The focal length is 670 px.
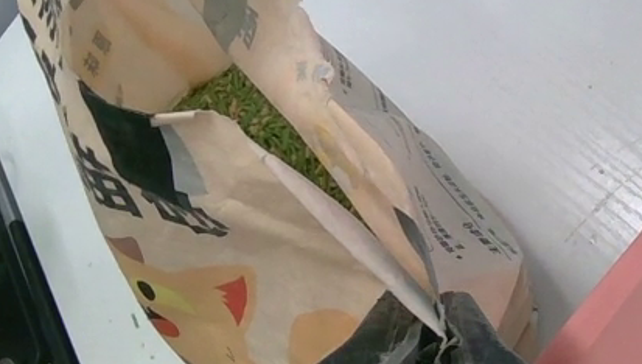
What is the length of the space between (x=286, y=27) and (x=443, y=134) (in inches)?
6.92

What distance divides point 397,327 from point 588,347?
8.0 centimetres

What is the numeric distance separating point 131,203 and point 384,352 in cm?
11.4

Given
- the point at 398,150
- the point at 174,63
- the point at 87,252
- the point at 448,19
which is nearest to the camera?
the point at 398,150

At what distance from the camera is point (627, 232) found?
261 mm

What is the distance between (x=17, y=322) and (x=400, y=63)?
1.048ft

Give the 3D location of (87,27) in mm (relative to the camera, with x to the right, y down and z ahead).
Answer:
(-60, -40, 191)

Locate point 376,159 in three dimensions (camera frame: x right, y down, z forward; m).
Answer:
(0.013, -0.005, 0.147)

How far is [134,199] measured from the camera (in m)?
0.196

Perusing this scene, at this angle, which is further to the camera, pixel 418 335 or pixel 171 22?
pixel 171 22

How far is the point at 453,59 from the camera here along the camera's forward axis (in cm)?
34.7

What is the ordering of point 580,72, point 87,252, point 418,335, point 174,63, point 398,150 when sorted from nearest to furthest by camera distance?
1. point 418,335
2. point 398,150
3. point 174,63
4. point 580,72
5. point 87,252

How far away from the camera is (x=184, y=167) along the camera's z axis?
0.180 m

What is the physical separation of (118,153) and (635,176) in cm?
20.0

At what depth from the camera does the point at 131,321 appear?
43.4 cm

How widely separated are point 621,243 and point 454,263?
14.6 centimetres

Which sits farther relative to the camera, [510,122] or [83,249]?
[83,249]

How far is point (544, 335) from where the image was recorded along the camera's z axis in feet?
0.882

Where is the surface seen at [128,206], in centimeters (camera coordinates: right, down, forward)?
(-5.3, 0.7, 19.9)

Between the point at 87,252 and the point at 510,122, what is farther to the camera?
the point at 87,252

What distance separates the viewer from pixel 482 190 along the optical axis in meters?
0.310

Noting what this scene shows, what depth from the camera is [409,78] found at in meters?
0.361

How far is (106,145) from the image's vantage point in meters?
0.188
